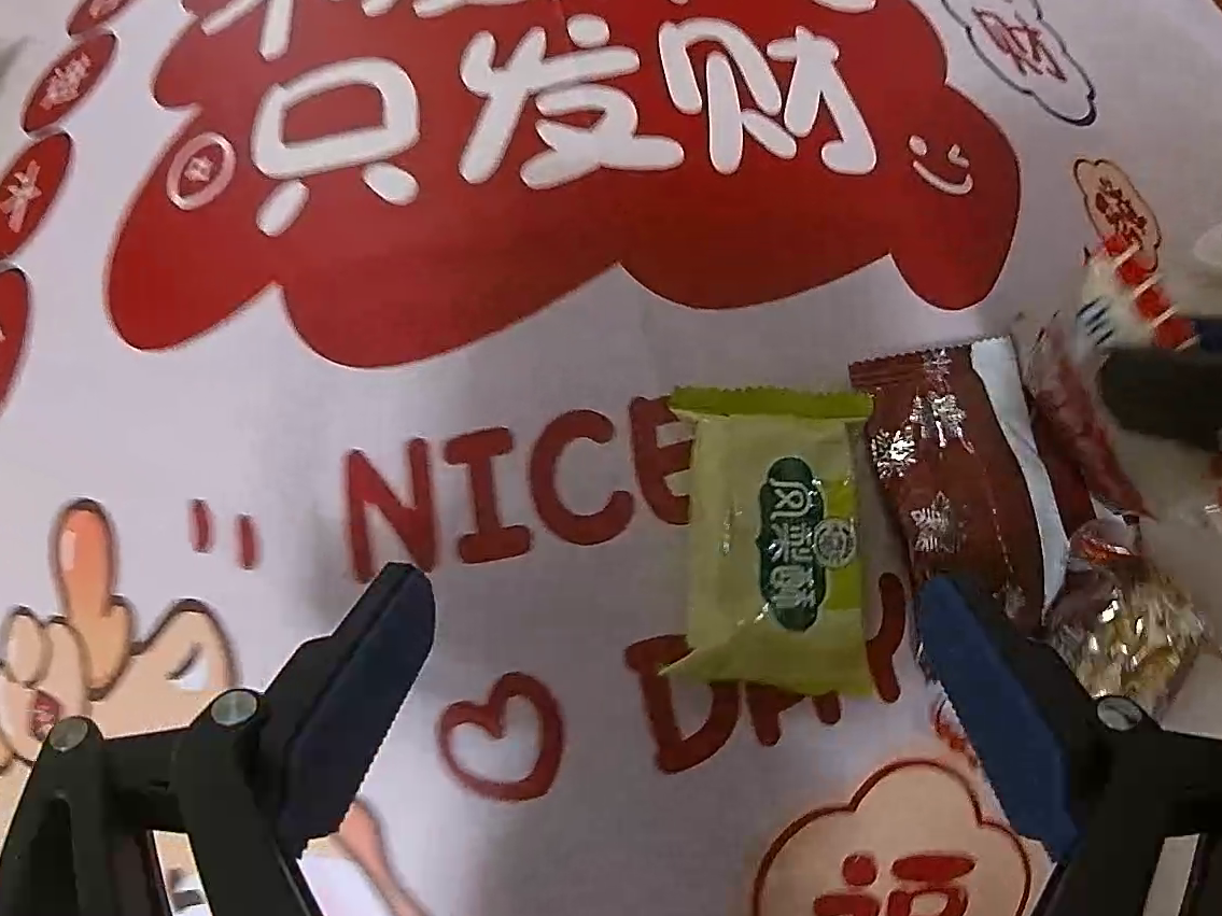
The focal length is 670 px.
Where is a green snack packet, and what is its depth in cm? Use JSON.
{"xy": [778, 585], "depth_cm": 13.5}
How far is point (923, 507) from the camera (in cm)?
15.5
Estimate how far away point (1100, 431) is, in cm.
13.1
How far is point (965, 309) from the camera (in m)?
0.189
